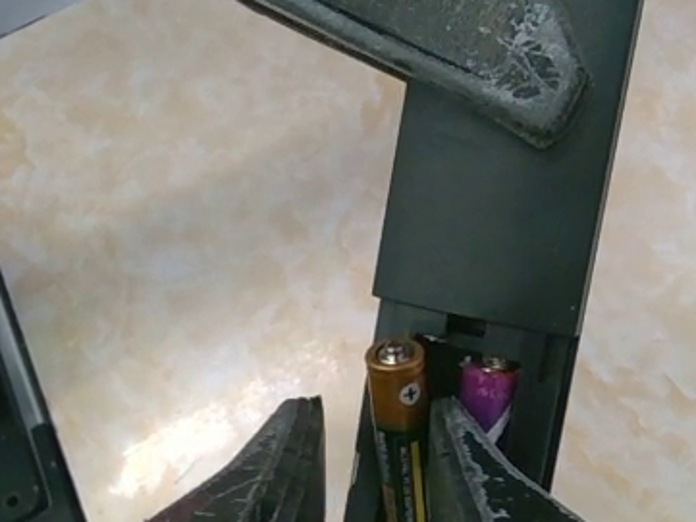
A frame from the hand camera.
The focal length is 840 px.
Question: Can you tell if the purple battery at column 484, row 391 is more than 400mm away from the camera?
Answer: no

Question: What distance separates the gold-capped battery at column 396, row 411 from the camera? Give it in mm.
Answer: approx. 145mm

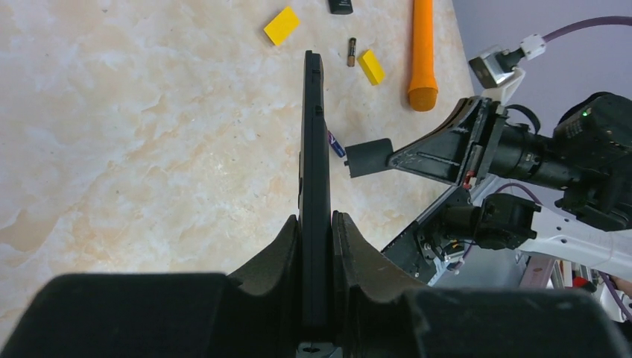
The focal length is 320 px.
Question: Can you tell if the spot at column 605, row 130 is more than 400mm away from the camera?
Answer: no

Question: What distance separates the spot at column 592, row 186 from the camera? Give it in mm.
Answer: approx. 342mm

